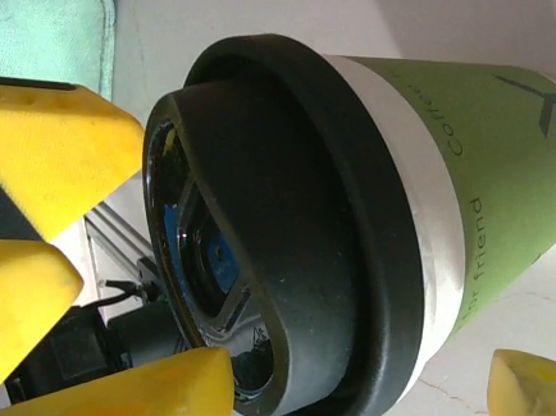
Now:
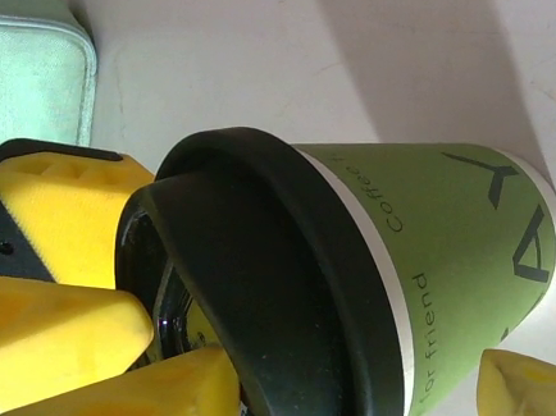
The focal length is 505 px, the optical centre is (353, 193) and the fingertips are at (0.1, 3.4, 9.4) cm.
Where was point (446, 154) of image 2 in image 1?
[498, 77]
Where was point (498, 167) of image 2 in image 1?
[548, 93]
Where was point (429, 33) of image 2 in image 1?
out of view
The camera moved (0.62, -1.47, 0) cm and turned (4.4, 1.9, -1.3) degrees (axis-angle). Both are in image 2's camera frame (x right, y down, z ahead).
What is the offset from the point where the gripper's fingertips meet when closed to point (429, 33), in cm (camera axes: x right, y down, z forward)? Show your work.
In image 1: out of view, so can't triangulate
Depth ≈ 19.2 cm
Right of the camera = (x - centre x) × depth / focal length = (429 - 353) × 19.2 / 505 = 2.9 cm
Down from the camera = (y - centre y) × depth / focal length = (33 - 193) × 19.2 / 505 = -6.1 cm
From the fingertips = (right, down, depth) - fingertips = (2.9, -6.1, 19.2) - (0.1, 3.4, 9.4) = (2.8, -9.5, 9.8) cm
Between the fingers? no
